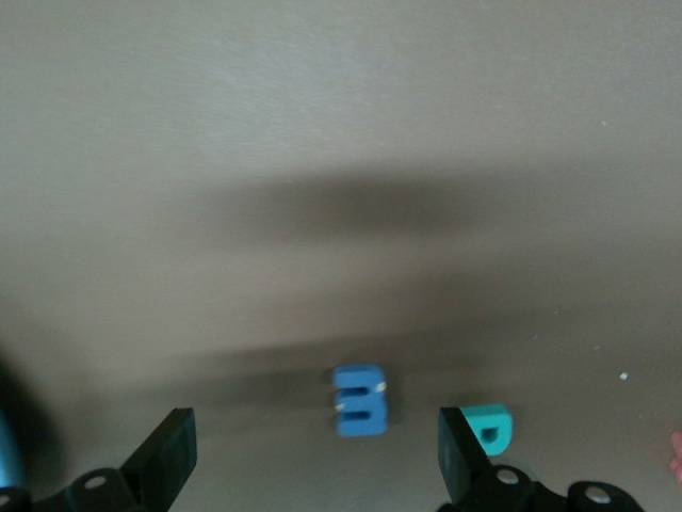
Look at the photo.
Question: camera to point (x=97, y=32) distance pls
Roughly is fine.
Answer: 164 millimetres

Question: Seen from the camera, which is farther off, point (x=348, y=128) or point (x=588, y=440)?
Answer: Point (x=588, y=440)

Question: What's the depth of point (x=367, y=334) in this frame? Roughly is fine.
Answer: 199 millimetres

